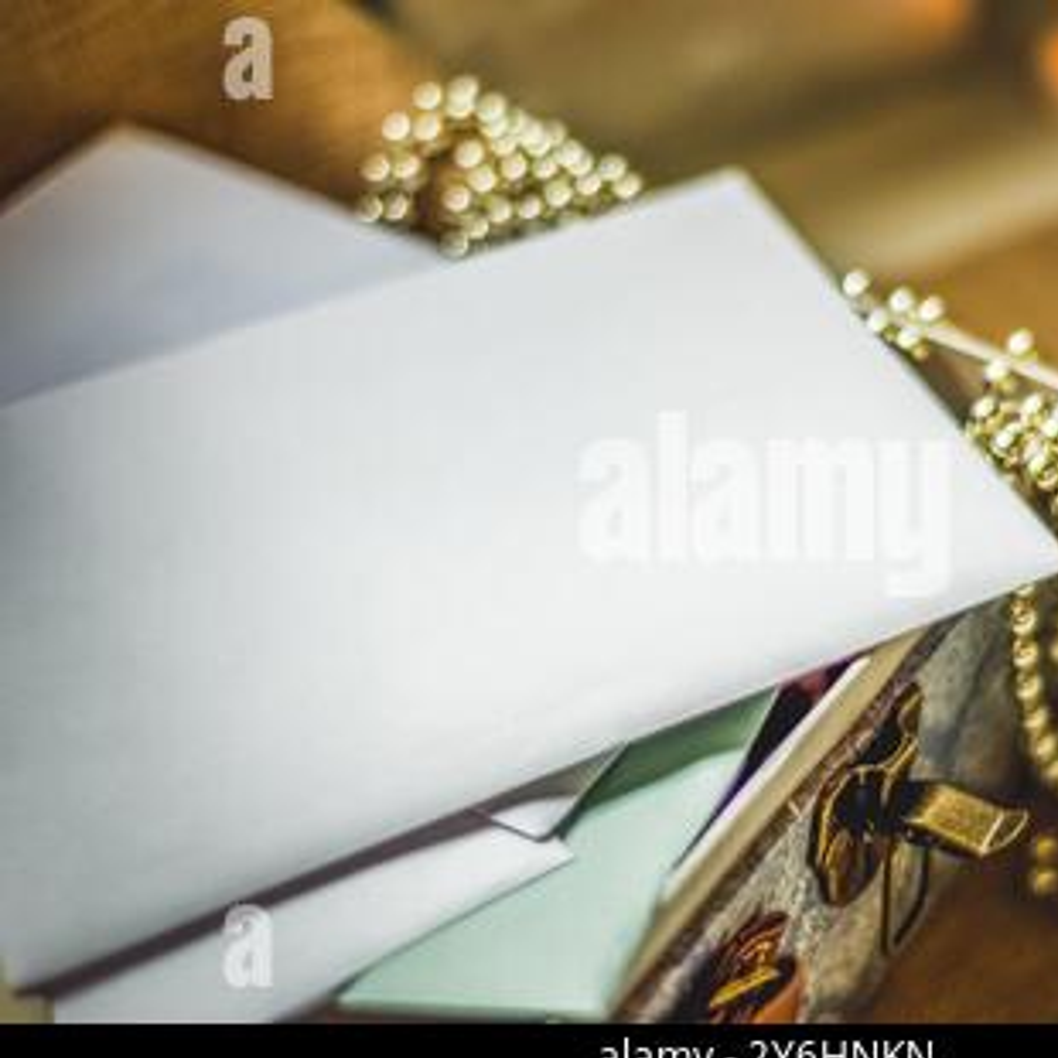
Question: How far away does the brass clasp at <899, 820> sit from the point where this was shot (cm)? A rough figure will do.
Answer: around 53 centimeters

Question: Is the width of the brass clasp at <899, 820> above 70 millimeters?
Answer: no

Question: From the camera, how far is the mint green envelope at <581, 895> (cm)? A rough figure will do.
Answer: around 49 centimeters

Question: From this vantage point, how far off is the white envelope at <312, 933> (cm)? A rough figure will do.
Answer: around 48 centimeters

